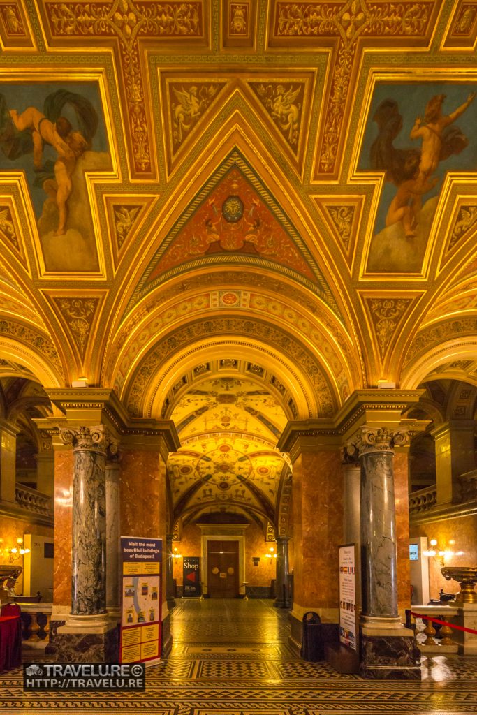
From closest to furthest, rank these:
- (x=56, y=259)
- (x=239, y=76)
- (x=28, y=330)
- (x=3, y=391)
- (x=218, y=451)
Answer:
(x=239, y=76)
(x=56, y=259)
(x=28, y=330)
(x=3, y=391)
(x=218, y=451)

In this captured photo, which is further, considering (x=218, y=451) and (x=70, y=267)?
(x=218, y=451)

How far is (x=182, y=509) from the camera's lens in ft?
102

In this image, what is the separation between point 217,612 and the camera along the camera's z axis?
77.9 feet

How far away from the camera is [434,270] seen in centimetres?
1183

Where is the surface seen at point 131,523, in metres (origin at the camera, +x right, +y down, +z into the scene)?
(-2.09, 3.24, 13.76)

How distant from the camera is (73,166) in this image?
34.2ft

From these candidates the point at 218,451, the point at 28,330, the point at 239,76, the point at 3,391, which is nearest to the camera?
the point at 239,76

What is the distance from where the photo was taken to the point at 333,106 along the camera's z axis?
9852 mm

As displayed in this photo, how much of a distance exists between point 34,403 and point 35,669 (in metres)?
11.1

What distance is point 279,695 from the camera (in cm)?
974

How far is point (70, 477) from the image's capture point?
536 inches

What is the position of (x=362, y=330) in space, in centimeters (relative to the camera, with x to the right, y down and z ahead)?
(220, -48, 1252)

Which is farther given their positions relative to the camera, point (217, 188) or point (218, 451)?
point (218, 451)

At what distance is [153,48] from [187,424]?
15607mm

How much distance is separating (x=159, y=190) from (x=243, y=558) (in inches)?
994

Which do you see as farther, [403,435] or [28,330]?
[28,330]

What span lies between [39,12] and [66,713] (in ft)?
28.2

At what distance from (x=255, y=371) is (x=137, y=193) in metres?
7.75

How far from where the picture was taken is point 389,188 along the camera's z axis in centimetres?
1087

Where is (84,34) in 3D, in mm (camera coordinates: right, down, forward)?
(-1959, -4100, 8938)

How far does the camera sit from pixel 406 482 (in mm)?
13273

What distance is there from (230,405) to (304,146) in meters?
13.0
